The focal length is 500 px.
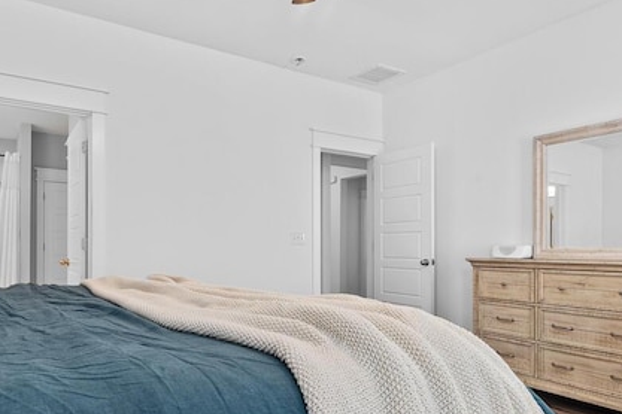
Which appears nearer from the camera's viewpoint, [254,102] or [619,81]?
[619,81]

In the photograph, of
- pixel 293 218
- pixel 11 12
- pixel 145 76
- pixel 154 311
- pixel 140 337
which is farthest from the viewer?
pixel 293 218

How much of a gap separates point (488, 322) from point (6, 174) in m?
4.53

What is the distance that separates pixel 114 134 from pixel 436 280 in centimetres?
303

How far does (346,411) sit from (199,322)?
50cm

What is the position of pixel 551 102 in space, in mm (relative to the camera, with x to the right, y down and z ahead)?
(1744, -766, 3897)

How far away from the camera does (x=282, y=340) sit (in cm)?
104

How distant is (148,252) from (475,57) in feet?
10.3

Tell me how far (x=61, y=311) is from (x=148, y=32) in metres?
2.72

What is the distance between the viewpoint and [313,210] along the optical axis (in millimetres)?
4558

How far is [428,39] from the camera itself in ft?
13.2

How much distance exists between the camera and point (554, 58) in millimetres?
3891

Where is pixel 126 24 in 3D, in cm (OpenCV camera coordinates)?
(-135, -133, 355)

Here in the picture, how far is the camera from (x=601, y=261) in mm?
3291

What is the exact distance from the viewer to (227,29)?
3707 mm

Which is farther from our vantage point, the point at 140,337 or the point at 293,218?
the point at 293,218

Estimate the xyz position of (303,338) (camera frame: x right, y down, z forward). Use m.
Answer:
(-0.02, 0.30, 1.12)

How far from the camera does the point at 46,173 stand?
5457mm

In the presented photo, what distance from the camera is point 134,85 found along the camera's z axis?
3.60m

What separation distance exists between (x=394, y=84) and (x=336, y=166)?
6.48 ft

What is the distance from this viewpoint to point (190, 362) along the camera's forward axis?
954 millimetres

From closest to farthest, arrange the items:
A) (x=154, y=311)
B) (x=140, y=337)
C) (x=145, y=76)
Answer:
(x=140, y=337)
(x=154, y=311)
(x=145, y=76)

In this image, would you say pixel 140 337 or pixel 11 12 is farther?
pixel 11 12
